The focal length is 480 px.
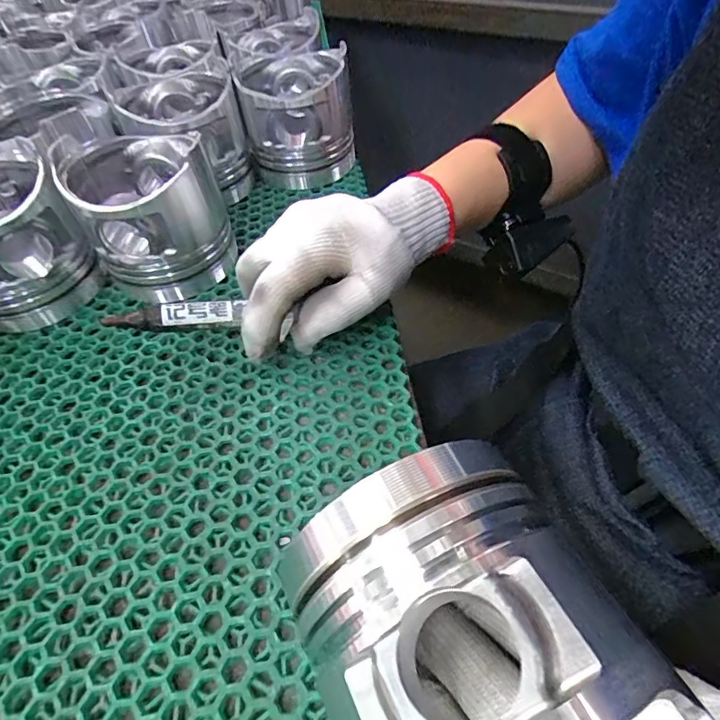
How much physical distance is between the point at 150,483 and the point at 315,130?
0.282m

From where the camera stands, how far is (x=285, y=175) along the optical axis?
39.9 cm

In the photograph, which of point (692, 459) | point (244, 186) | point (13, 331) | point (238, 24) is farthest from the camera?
point (238, 24)

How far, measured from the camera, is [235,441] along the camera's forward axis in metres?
0.255

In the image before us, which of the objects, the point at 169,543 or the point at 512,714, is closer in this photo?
the point at 512,714

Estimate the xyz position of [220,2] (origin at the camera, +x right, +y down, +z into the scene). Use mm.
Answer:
(-153, -393, 523)

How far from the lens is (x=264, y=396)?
0.273 meters

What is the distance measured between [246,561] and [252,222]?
263 millimetres

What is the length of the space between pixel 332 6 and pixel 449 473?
2.969ft

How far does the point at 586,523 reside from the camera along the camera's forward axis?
27.8cm

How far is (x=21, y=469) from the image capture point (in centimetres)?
25.1

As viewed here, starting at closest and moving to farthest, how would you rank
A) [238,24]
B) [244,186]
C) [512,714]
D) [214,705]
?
[512,714], [214,705], [244,186], [238,24]

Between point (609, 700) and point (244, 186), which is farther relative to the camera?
point (244, 186)

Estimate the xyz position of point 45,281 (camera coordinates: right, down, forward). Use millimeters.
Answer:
(-201, -50, 305)

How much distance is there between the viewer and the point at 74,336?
311 millimetres

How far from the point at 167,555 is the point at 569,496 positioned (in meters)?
0.225

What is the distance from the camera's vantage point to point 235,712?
18.2cm

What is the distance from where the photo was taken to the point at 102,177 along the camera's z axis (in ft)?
1.042

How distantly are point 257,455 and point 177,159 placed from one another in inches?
8.16

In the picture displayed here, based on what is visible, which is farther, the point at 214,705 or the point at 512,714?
the point at 214,705

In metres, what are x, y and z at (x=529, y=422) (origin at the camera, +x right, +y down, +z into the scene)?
(0.124, 0.046, 0.349)

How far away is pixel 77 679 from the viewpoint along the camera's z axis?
18.9cm

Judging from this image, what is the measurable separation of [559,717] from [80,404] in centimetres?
27.4
